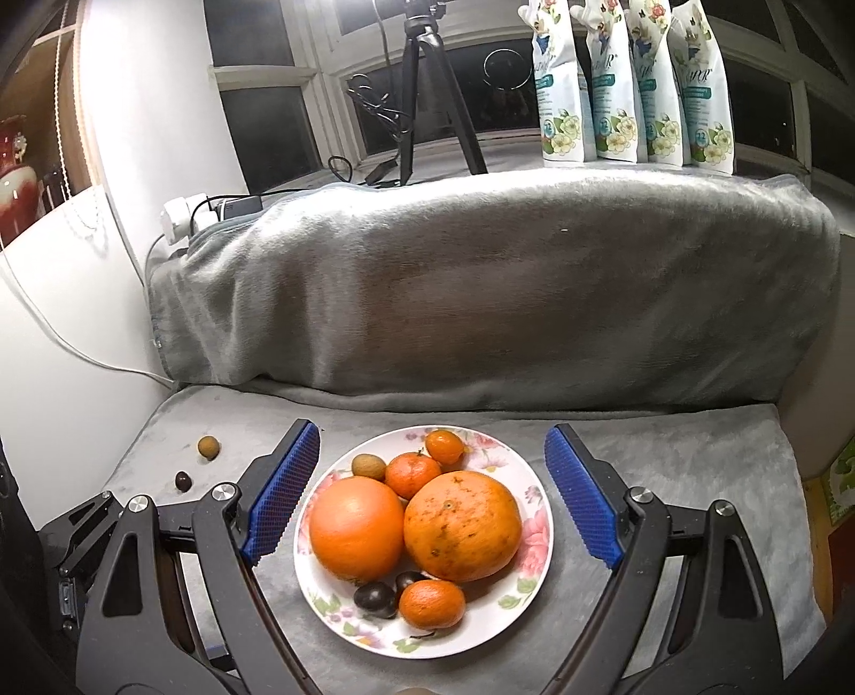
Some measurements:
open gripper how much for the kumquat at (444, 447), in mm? 32 mm.
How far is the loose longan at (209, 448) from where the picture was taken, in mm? 304 mm.
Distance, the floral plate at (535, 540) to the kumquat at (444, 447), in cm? 9.4 cm.
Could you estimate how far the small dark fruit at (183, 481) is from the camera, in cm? 27.1 cm.
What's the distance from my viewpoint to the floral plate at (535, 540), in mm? 167 mm.
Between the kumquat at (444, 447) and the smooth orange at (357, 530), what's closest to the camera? The smooth orange.
